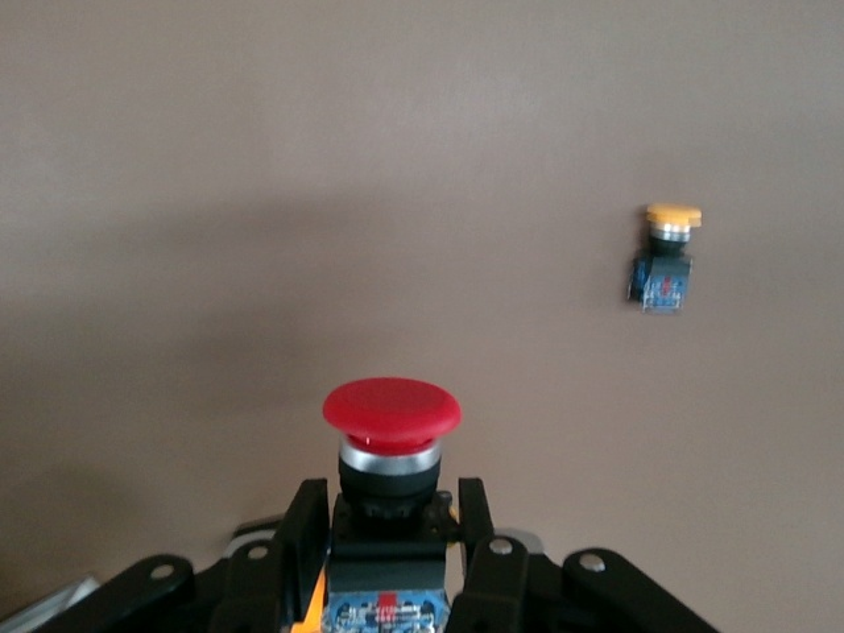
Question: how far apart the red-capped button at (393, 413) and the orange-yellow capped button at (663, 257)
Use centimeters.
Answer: 32.4 centimeters.

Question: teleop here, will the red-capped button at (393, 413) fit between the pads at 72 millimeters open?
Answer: Yes.

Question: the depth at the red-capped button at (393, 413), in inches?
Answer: 5.4 inches.

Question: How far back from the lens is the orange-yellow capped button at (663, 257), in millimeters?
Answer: 389 millimeters.

